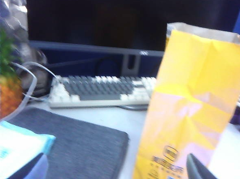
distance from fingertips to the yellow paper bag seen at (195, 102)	157mm.
